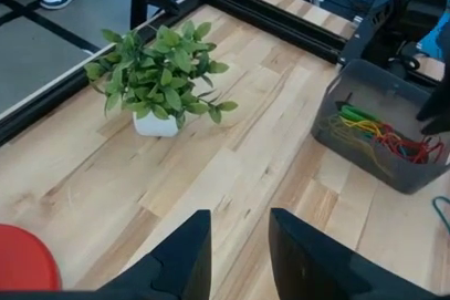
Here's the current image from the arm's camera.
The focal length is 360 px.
Prompt: What is the separation between the fingertips and the plant at [156, 71] in centimetres?
Response: 32.6 cm

